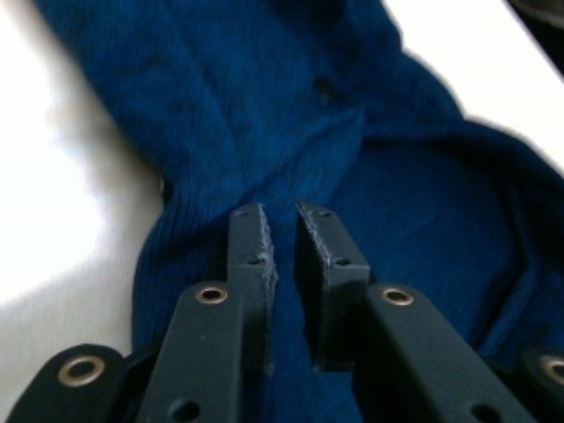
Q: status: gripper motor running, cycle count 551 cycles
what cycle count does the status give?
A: 551 cycles
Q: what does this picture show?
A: a robot gripper's dark jaws are held over a rumpled blue cloth on a light surface.
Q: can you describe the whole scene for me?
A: a dark blue piece of fabric lies loosely folded on a pale, shiny surface. two dark gripper fingers with brass-coloured rings at their joints reach in from the bottom, with a narrow gap between them. there's a dark area in the top right corner.
Q: Measure the straight-line distance from the ribbed blue knit located at <367, 113> to the spot at <298, 74>. Measure in mm. Return JSON.
A: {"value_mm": 41}
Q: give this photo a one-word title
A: fabric
